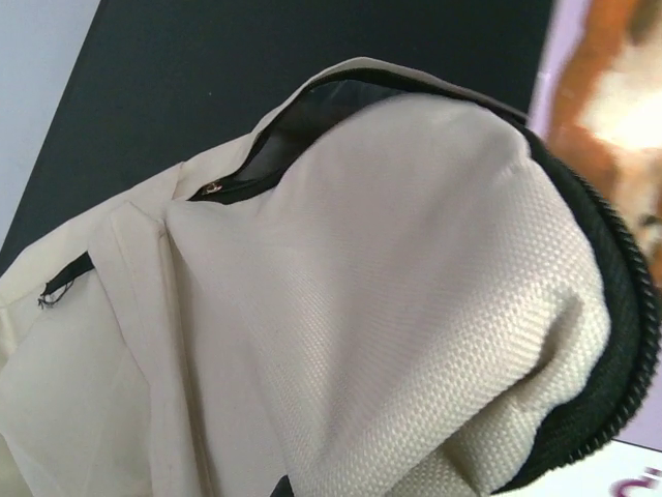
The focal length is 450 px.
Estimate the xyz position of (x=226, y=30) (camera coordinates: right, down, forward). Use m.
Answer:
(-0.093, -0.192, 0.392)

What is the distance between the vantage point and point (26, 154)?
46.0 centimetres

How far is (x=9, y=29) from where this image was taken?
16.57 inches

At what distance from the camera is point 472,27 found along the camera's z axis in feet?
1.03

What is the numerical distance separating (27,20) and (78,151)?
0.15m

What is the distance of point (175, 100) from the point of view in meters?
0.39

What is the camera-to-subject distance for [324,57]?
0.35 metres

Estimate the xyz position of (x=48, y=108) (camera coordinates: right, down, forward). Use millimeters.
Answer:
(-306, -152, 470)

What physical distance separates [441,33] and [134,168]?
0.898 ft

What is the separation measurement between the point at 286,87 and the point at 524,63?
172 millimetres

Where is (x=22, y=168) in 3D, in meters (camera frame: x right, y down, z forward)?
(-0.327, -0.085, 0.458)

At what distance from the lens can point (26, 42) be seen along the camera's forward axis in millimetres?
436

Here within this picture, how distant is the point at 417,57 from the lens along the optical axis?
324 mm

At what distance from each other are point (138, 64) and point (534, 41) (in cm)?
34.1

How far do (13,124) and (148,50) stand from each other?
0.541ft

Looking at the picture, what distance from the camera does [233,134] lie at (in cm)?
36.3

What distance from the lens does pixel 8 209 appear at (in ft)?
1.50
